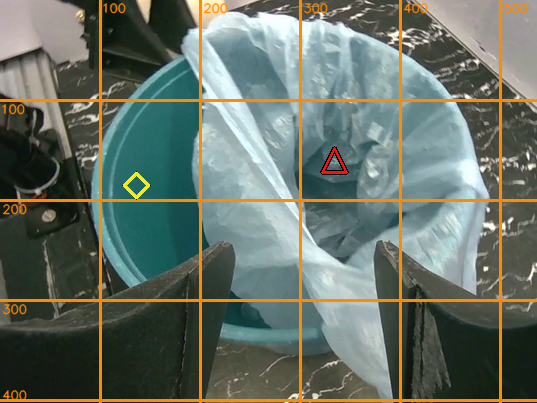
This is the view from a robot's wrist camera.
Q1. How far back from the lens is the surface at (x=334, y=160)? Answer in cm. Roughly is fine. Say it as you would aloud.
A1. Thirty-six centimetres

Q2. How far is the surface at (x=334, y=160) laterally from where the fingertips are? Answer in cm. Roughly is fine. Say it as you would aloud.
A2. Right by two centimetres

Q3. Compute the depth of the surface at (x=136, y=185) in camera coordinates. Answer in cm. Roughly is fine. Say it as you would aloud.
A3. Twenty-six centimetres

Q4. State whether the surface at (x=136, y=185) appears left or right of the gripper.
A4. Left

